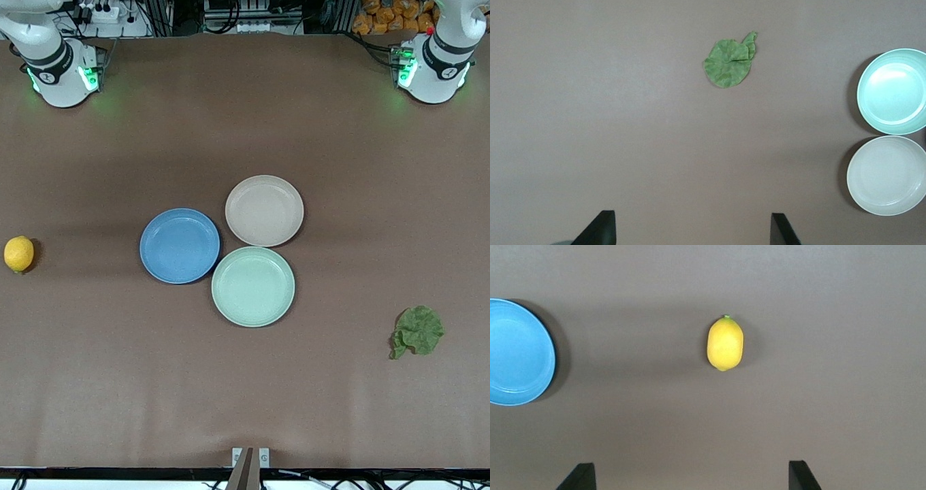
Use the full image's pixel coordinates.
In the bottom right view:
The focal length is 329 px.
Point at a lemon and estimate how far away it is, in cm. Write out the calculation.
Position in the image: (725, 344)
Opposite edges: (723, 371), (727, 315)
Apparent size = √((727 - 723)² + (371 - 315)²) = 56 px
Physical size ≈ 9.4 cm
Distance = focal length × physical size / apparent size = 329 × 9.4 / 56 = 55.2 cm
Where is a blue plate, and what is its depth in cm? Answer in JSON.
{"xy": [500, 352], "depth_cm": 59.9}
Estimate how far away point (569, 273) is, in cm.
56.9
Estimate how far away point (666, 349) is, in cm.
59.4
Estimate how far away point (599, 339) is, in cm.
59.5
